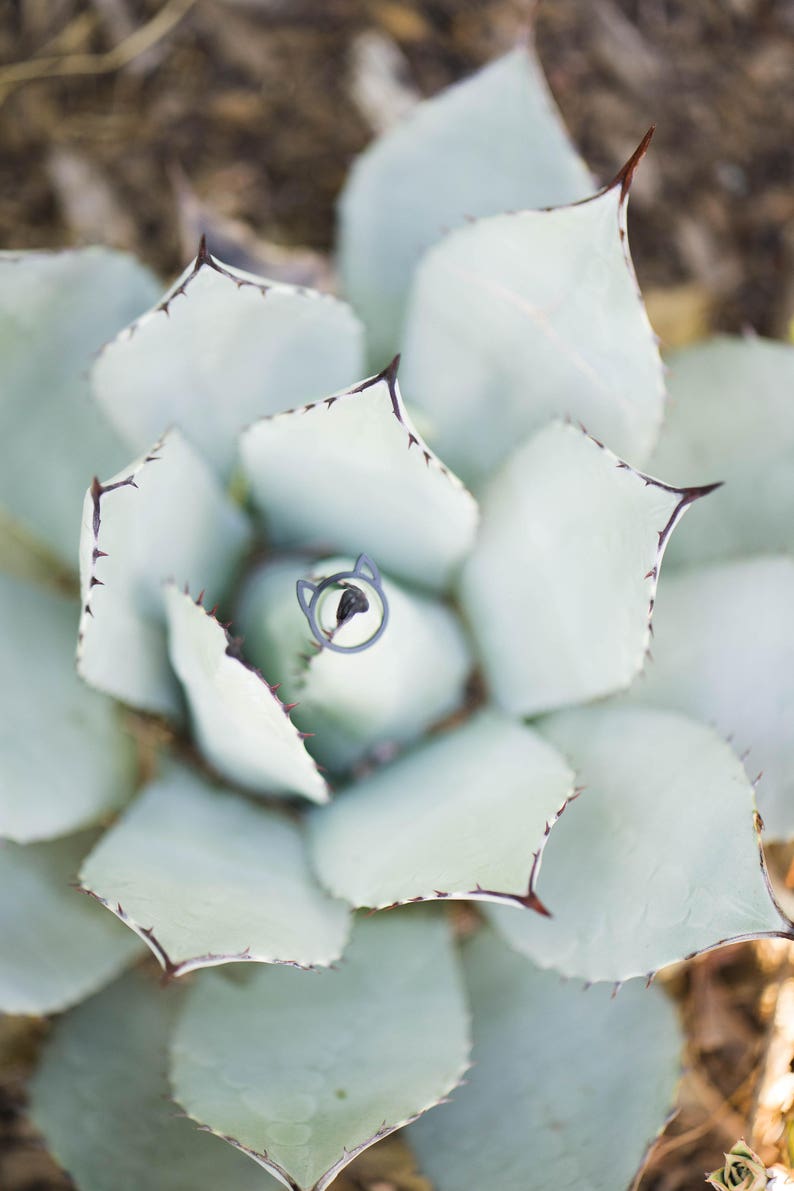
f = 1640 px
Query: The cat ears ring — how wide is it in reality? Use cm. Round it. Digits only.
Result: 2
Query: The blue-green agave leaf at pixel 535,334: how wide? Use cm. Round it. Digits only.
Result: 7
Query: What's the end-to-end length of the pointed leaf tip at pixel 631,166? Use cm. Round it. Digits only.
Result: 2
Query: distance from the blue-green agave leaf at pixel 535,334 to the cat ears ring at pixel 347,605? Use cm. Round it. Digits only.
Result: 10
